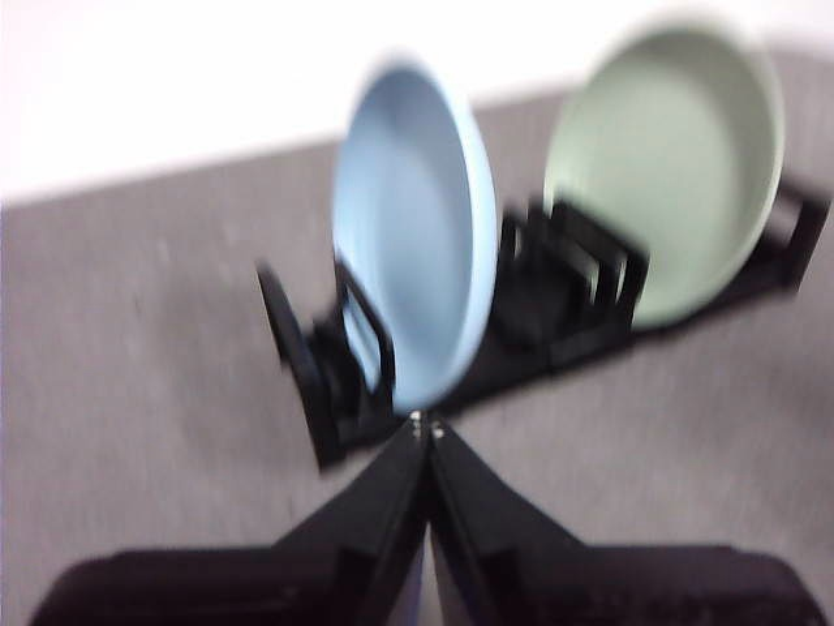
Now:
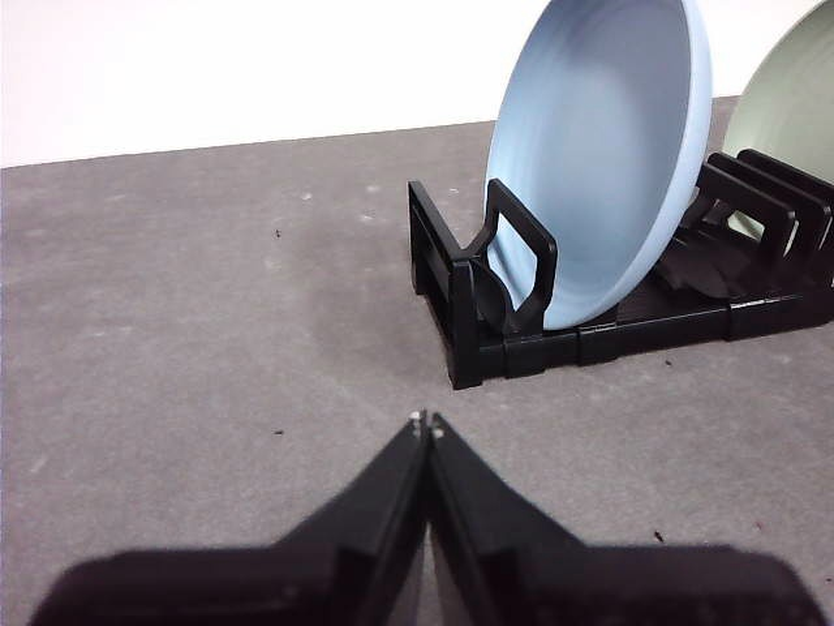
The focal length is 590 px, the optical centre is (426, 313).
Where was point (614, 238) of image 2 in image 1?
[442, 324]
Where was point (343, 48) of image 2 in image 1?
[184, 78]
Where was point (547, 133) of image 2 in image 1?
[384, 208]
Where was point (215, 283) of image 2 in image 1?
[76, 375]
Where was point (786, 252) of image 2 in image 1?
[592, 299]
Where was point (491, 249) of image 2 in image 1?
[346, 317]
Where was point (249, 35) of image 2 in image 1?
[79, 74]
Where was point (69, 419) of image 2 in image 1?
out of view
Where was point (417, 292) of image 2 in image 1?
[282, 364]
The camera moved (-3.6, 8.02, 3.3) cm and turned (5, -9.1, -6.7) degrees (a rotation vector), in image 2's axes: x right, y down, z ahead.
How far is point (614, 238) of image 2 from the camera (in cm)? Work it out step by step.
Same point in image 1: (442, 324)
Lens distortion: small
Corrected for the turn = (442, 324) rotated by (-5, 9.1, 6.7) degrees = (533, 384)
Disparity in y = 384 − 238 = 146 px
Pixels from centre = 384 − 313 = 71 px
Depth = (focal length × move down − pixels from centre × move ahead) ÷ disparity = (590 × 8.02 − 71 × 3.3) ÷ 146 = (4731.8 − 234.3) ÷ 146 = 4497.5 ÷ 146 = 30.8 cm
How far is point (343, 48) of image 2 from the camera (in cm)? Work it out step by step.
Same point in image 1: (184, 78)
Lens distortion: small
Corrected for the turn = (184, 78) rotated by (-5, 9.1, 6.7) degrees = (316, 126)
Disparity in y = 126 − 48 = 78 px
Pixels from centre = 126 − 313 = -187 px
Depth = (focal length × move down − pixels from centre × move ahead) ÷ disparity = (590 × 8.02 − (-187) × 3.3) ÷ 78 = (4731.8 − (-617.1)) ÷ 78 = 5348.9 ÷ 78 = 68.6 cm
